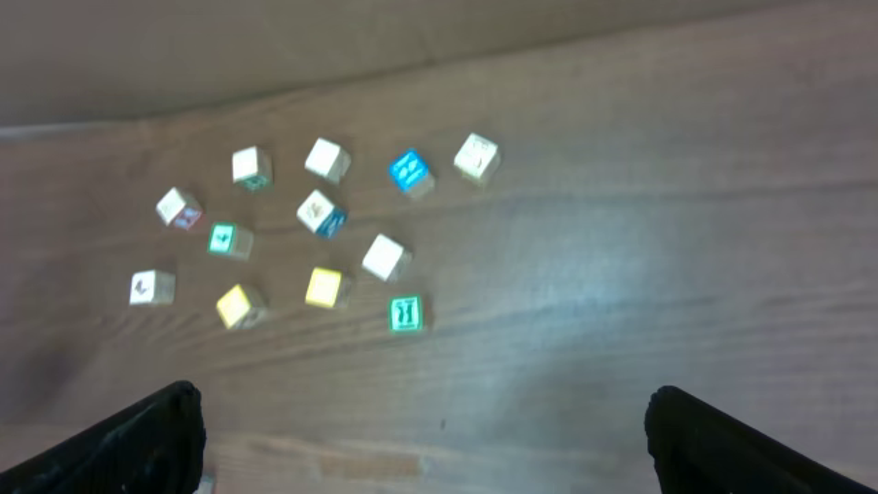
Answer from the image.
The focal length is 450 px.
Q: To tow the yellow cube at pixel <242, 303> toward the nearer side edge of the picture, do you pull it right?
a: yes
b: no
A: b
Q: To keep the yellow cube at pixel <242, 303> in the shot while discarding one half, right or left, which half goes?
a: left
b: right
A: b
Q: As the camera sees it, are both 'the gripper isn't right of the picture cube at pixel <327, 163>' and 'the picture cube at pixel <327, 163> isn't left of the gripper' true?
a: yes
b: no
A: b
Q: After a quarter turn clockwise of the image, which of the teal-and-white cube at pixel <406, 306> or the picture cube at pixel <327, 163> lies closer to the right edge?
a: the teal-and-white cube
b: the picture cube
A: b
Q: When packing items in order from the camera's right side to its left side, would the gripper be packed before the picture cube at pixel <327, 163>?
a: no
b: yes
A: b
